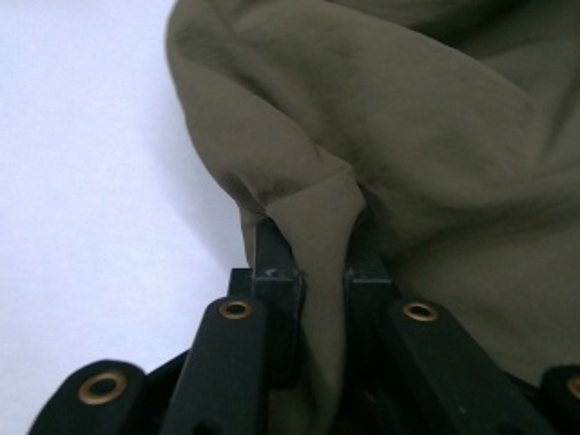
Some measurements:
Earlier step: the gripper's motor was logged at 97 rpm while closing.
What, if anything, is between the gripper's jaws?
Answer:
A fold of olive-green fabric is between the jaws.
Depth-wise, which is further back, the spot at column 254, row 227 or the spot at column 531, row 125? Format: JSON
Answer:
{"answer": "spot at column 531, row 125"}
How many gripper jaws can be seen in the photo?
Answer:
Two gripper jaws can be seen.
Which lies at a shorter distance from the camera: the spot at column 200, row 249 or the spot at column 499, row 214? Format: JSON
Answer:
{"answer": "spot at column 499, row 214"}
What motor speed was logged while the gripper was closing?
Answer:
97 rpm
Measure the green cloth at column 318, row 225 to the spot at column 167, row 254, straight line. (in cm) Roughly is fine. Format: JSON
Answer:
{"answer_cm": 6}
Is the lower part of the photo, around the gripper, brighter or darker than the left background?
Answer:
Darker
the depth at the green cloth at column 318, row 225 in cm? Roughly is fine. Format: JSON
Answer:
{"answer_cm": 9}
